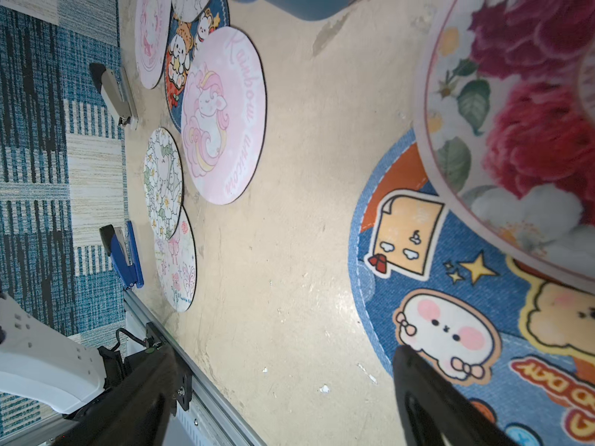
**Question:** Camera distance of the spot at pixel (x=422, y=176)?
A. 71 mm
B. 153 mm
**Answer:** B

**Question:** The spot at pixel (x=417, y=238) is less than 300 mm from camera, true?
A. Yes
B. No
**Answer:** A

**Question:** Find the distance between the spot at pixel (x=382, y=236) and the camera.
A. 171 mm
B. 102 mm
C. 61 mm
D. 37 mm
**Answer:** A

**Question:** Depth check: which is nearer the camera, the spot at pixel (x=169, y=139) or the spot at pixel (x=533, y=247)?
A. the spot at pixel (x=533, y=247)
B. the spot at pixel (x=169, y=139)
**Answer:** A

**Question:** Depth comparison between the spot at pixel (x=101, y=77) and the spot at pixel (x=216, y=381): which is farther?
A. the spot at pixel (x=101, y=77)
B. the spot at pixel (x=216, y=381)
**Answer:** A

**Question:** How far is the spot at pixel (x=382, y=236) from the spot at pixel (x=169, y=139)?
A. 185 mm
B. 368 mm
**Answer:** B

